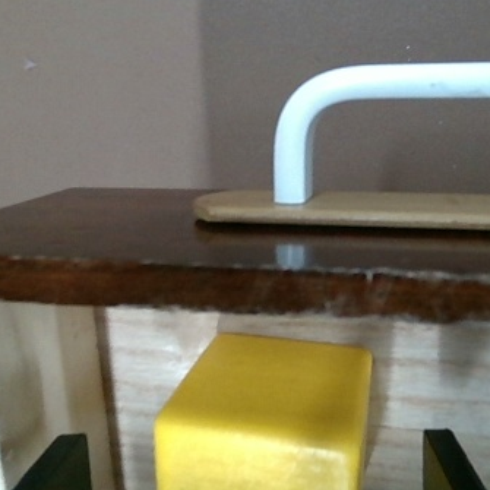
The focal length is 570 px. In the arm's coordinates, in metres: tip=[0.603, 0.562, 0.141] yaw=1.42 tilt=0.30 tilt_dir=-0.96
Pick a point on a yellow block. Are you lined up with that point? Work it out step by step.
Yellow block: at (259, 433)
Going straight down, the gripper lands at: (257, 440)
Offset right in the image ≈ 0.009 m
Offset up in the image ≈ 0.027 m
Image right, in the arm's axes = (cos(yaw), sin(yaw)) = (cos(1.42), sin(1.42)) = (0.150, 0.989)
Image up, in the arm's axes = (-sin(yaw), cos(yaw)) = (-0.989, 0.150)
Move = offset right * image right + offset up * image up = 0.009 * (0.150, 0.989) + 0.027 * (-0.989, 0.150) = (-0.025, 0.013) m
New position = tip + move = (0.603, 0.562) + (-0.025, 0.013) = (0.578, 0.575) m
Distance to move = sqrt((-0.025)^2 + 0.013^2) = 0.028 m
Lined up (within 0.02 m)? 0.028 >= 0.02, so no
